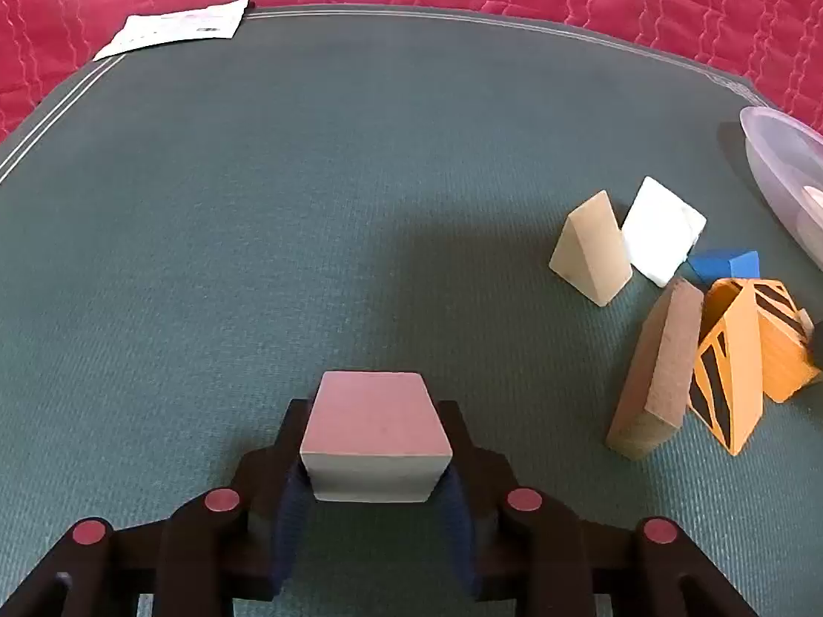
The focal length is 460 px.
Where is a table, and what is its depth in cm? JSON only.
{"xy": [151, 217], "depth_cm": 19.0}
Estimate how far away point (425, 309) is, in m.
0.160
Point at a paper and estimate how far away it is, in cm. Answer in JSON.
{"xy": [179, 24], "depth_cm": 36.5}
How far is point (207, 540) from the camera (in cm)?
6.3
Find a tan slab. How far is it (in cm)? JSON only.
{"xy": [656, 366], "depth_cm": 11.3}
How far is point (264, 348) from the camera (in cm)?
14.8
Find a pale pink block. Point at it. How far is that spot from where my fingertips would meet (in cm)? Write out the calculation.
Where the fingertips would meet: pixel (377, 412), depth ≈ 13.1 cm
Pale pink block: pixel (374, 433), depth ≈ 9.5 cm
Forward = object depth − fingertip depth = 9.5 − 13.1 = -3.6 cm
Right of the fingertips ≈ 0.0 cm
Down from the fingertips ≈ -0.5 cm
Distance = √(forward² + right² + down²) = √((-3.6)² + 0.0² + (-0.5)²) = 3.6 cm
